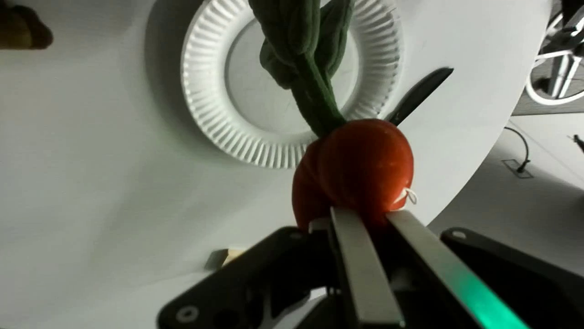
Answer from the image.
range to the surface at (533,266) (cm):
10
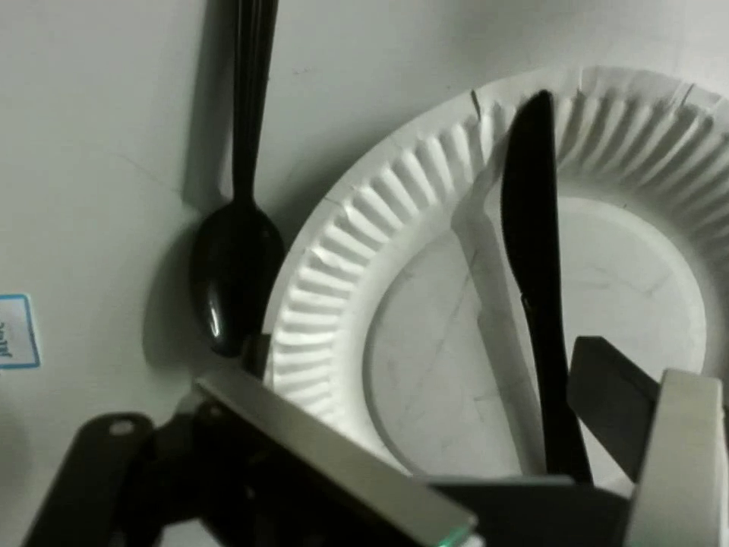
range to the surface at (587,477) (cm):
24
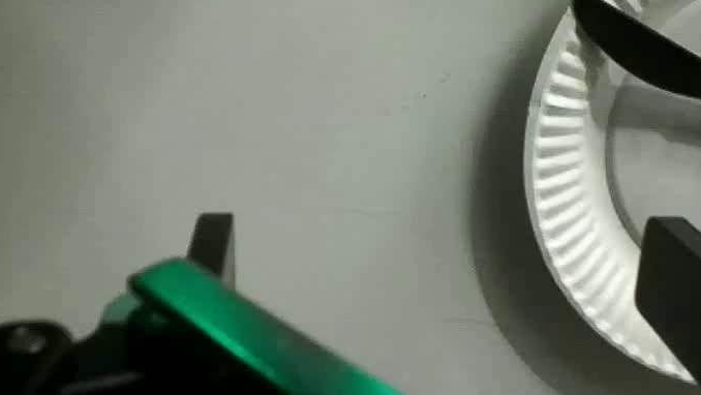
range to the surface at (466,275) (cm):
35
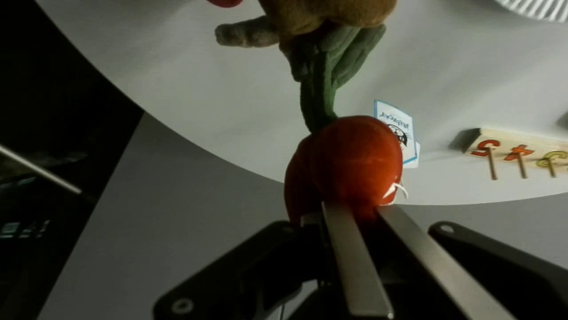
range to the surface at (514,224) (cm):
83
